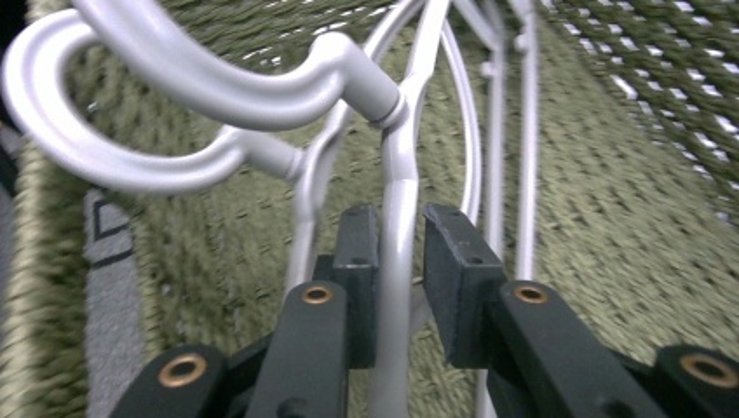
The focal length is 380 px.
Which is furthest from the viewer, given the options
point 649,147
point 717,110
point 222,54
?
point 222,54

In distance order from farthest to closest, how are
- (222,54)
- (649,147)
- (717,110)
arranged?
(222,54)
(649,147)
(717,110)

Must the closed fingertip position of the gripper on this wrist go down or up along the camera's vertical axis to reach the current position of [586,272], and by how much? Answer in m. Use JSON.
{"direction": "down", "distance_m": 0.023}

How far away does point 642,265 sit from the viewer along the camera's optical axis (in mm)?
178

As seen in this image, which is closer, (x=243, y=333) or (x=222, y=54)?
(x=243, y=333)

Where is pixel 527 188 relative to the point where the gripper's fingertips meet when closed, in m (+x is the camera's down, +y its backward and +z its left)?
(-0.018, -0.087, -0.074)

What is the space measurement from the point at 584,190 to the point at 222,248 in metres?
0.195

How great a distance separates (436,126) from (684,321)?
0.153m

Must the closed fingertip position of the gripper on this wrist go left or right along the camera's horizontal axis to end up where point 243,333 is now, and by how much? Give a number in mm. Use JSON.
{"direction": "left", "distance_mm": 71}

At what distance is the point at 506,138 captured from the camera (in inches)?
8.57

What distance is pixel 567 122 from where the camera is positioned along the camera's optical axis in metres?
0.215

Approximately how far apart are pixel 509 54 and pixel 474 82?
30 mm

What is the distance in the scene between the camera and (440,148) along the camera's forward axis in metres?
0.220

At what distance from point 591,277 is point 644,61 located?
12.1 centimetres

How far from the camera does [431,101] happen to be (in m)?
0.235

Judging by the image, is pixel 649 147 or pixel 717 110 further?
pixel 649 147

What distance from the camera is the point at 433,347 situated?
7.21 inches

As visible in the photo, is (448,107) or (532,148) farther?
(448,107)

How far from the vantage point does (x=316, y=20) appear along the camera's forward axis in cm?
23.9

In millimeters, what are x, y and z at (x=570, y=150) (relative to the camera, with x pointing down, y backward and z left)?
(-32, -208, -111)

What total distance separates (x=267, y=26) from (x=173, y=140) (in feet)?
0.290

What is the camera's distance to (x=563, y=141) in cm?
21.0

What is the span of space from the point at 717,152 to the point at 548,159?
0.074m

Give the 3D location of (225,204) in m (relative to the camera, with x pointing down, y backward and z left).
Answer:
(-0.003, -0.217, 0.083)

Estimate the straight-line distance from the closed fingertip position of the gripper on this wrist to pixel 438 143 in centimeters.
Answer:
12.3

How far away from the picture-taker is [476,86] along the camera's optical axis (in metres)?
0.237

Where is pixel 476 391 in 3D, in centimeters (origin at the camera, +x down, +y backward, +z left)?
(8.3, -17.1, -4.9)
